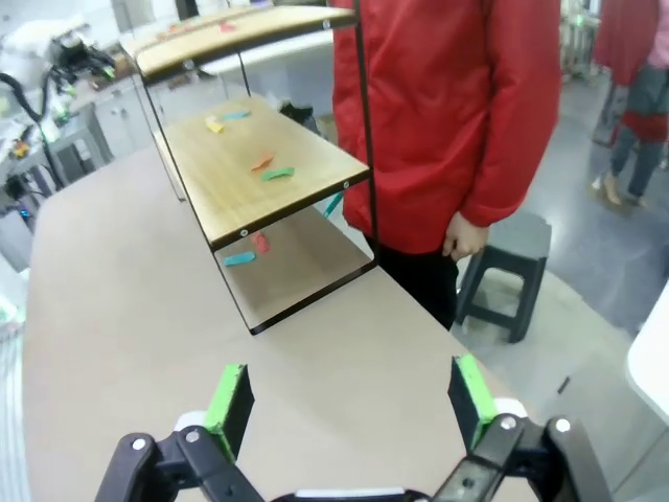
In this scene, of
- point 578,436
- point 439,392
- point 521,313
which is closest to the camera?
point 578,436

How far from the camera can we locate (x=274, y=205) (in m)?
0.398

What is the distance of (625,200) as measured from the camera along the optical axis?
184.1 centimetres

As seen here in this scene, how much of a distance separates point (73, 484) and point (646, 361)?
754 mm

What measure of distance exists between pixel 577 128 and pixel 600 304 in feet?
6.568

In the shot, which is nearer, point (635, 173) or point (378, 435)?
point (378, 435)

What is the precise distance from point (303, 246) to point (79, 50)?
68.9cm

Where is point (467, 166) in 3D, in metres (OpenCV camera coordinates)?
(0.225, -0.161, 0.599)

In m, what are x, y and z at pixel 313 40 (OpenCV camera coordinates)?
(-0.120, -1.172, 1.754)

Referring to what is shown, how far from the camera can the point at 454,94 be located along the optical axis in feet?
1.719

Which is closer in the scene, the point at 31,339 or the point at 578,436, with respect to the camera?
the point at 578,436

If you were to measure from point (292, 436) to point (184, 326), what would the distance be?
230mm

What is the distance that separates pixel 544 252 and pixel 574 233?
780 millimetres

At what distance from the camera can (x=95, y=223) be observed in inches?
28.74

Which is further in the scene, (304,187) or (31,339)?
(31,339)

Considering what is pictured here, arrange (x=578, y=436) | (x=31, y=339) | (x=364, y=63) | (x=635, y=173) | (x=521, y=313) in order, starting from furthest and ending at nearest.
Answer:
(x=635, y=173) → (x=521, y=313) → (x=31, y=339) → (x=364, y=63) → (x=578, y=436)

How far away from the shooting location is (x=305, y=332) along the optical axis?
1.562 feet

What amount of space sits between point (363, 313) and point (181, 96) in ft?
13.719

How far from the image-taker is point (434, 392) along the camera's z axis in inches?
15.57

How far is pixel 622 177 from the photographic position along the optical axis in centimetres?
201.7

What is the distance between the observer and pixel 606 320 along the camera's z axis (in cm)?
128.9

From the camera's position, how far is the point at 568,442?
0.254 feet

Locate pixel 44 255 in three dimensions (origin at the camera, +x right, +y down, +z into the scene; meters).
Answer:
(-0.666, -0.013, 0.677)
